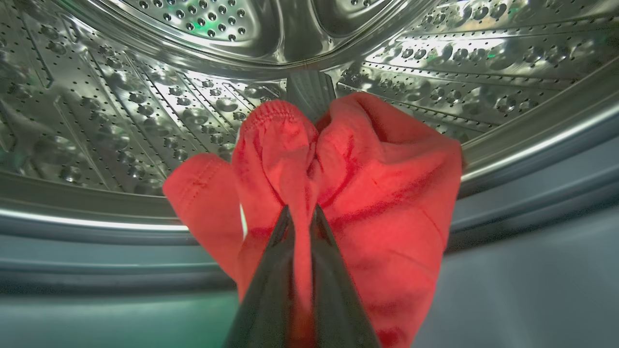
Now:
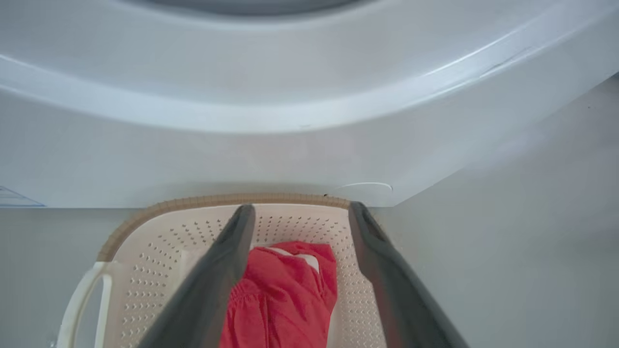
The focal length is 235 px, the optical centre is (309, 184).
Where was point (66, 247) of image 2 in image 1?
out of view
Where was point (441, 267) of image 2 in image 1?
out of view
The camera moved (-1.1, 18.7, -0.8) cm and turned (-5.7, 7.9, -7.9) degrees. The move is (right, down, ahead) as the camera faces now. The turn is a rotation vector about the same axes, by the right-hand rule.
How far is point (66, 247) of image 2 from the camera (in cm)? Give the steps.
In image 1: out of view, so can't triangulate
Depth ≈ 28.1 cm
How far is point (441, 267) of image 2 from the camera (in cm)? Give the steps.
In image 1: out of view, so can't triangulate
Depth ≈ 45.7 cm
